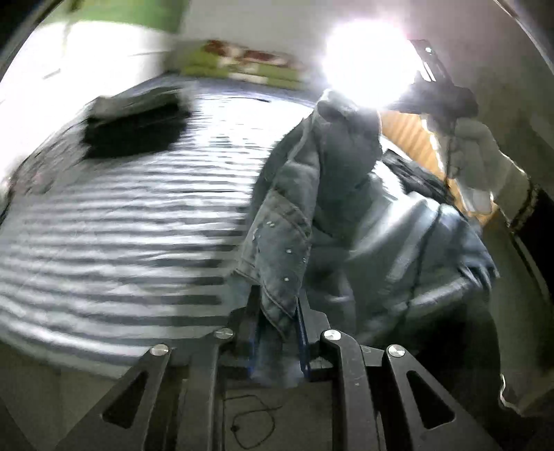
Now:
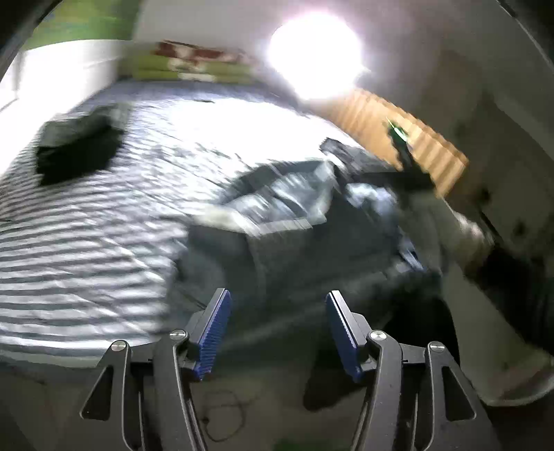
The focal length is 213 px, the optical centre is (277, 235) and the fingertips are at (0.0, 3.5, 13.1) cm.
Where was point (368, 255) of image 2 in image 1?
[438, 269]
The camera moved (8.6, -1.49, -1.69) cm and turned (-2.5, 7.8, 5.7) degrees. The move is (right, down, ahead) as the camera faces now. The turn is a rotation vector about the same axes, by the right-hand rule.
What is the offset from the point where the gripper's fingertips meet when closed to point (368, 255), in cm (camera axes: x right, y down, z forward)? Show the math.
In image 1: (438, 269)
Lens distortion: too large to triangulate
Depth by eye ≈ 34.6 cm
Right of the camera ≈ 16.0 cm
Down from the camera ≈ 3.6 cm
From the fingertips = (right, down, depth) − fingertips = (16.0, 3.6, 34.6) − (0.0, 3.5, 13.1) = (16.0, 0.1, 21.5) cm
Is that point where the fingertips would close? no
